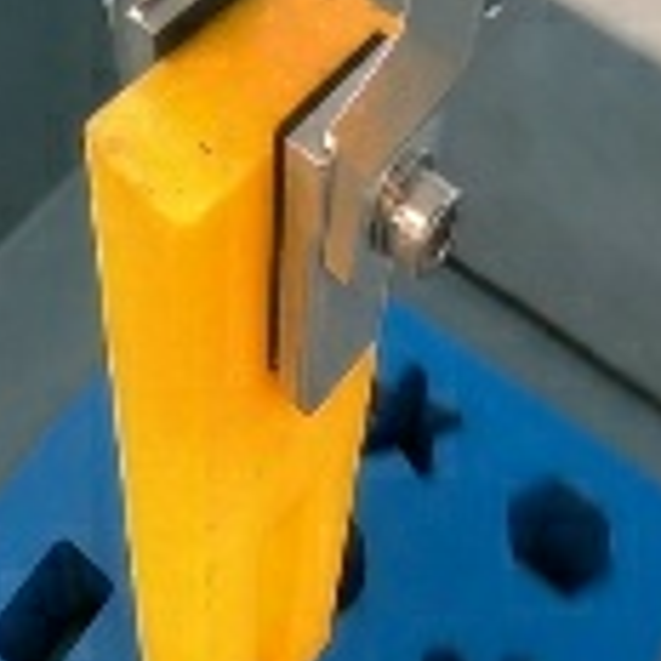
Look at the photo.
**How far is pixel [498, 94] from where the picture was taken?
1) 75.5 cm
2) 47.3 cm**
2

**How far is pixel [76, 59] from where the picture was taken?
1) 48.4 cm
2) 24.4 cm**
1

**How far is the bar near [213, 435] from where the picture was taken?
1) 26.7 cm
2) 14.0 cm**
2

